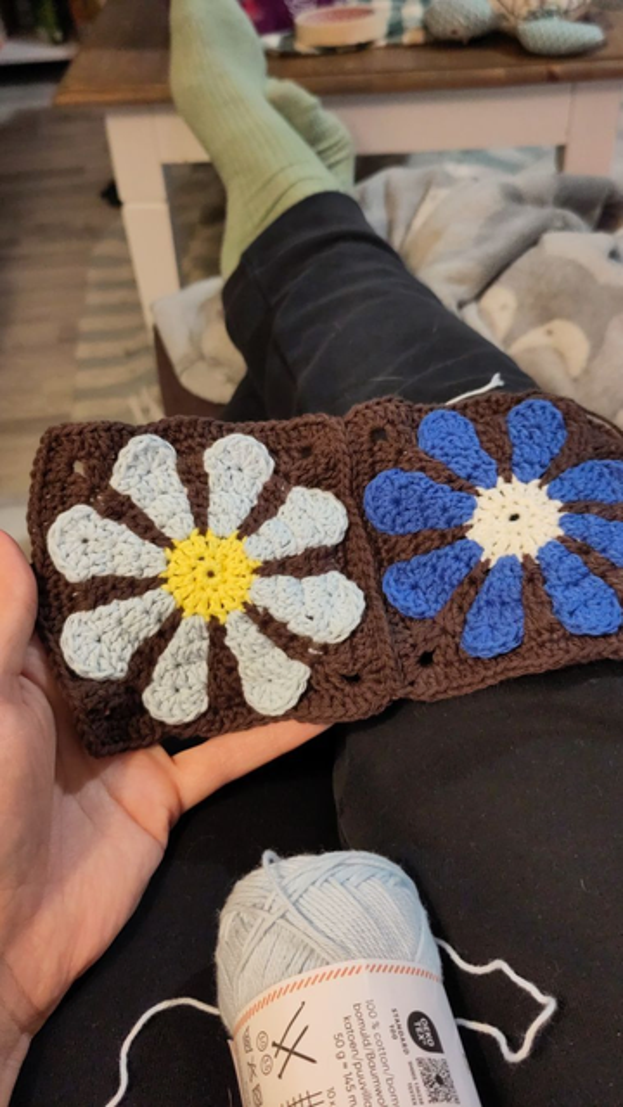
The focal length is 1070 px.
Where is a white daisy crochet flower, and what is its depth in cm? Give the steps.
Position in the image: (203, 580)
Opposite edges: (54, 563), (362, 597)
Apparent size = √((362 - 54)² + (597 - 563)²) = 310 px
Physical size ≈ 9.9 cm
Distance from the camera = focal length · physical size / apparent size = 1070 · 9.9 / 310 = 34.2 cm
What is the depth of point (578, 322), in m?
0.48
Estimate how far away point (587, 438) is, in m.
0.36
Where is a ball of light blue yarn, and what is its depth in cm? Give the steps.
Position in the image: (317, 922)
Opposite edges: (217, 948), (417, 896)
Apparent size = √((417 - 217)² + (948 - 896)²) = 207 px
Physical size ≈ 5.7 cm
Distance from the camera = focal length · physical size / apparent size = 1070 · 5.7 / 207 = 29.5 cm
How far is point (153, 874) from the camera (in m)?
0.34
